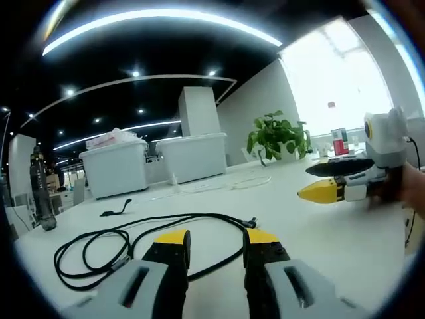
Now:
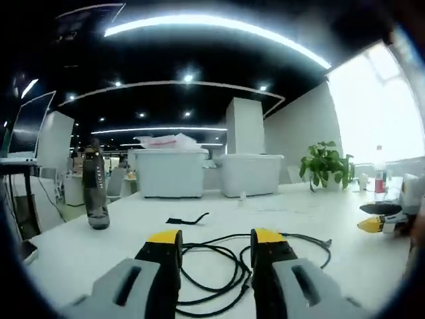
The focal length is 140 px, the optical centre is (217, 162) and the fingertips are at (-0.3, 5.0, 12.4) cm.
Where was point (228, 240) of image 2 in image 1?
[140, 224]
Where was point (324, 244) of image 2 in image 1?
[244, 225]
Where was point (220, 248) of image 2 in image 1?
[122, 231]
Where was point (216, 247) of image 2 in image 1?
[121, 231]
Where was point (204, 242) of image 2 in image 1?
[114, 228]
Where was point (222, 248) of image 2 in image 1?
[124, 231]
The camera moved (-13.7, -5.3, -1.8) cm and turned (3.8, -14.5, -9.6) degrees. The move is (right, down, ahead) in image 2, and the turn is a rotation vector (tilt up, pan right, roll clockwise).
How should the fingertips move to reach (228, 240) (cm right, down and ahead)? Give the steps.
Same point in image 1: (140, 224)
Lens distortion: too large to triangulate
Depth: about 27.8 cm
Right of the camera: about 2.4 cm
Down from the camera: about 17.6 cm
Offset = (right, down, depth) - fingertips = (2.4, 17.6, 27.8) - (-0.3, 5.0, 12.4) = (2.7, 12.6, 15.4) cm
Would closing now pinch that exact spot? no
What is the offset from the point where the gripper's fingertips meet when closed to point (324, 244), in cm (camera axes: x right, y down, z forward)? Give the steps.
Same point in image 1: (244, 225)
Lens distortion: too large to triangulate
Depth: about 17.6 cm
Right of the camera: about 20.9 cm
Down from the camera: about 16.1 cm
Offset = (right, down, depth) - fingertips = (20.9, 16.1, 17.6) - (-0.3, 5.0, 12.4) = (21.2, 11.1, 5.2) cm
Would closing now pinch that exact spot? no
